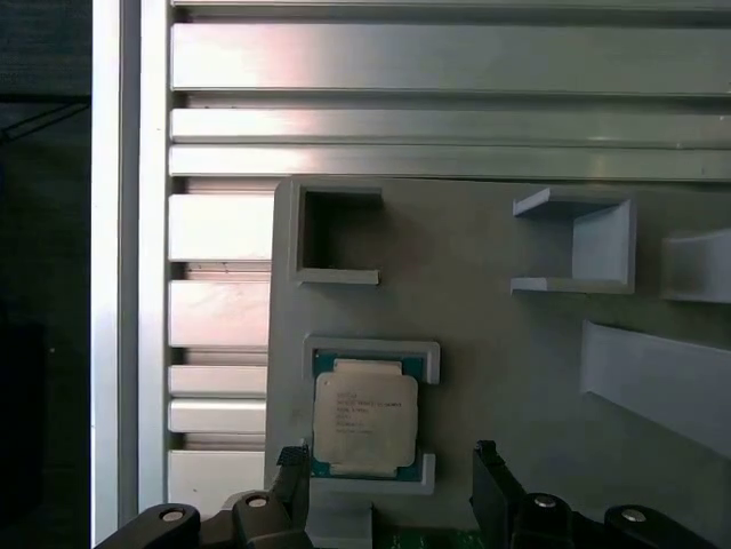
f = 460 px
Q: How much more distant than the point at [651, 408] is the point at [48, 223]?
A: 90.9 centimeters
